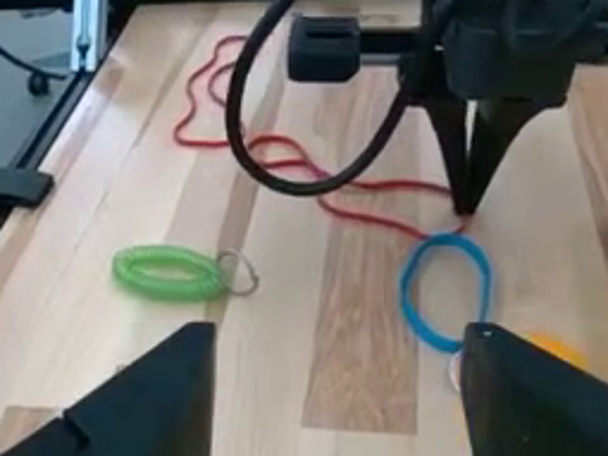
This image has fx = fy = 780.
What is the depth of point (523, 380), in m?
0.085
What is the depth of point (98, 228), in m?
0.430
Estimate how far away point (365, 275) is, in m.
0.380
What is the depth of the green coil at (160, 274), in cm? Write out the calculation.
True size: about 5.5 cm
Opposite edges: (113, 274), (222, 274)
Size in the image = 222 - 113 = 109 px
Depth = focal length * true size / size in the image = 780 * 5.5 / 109 = 39.4 cm
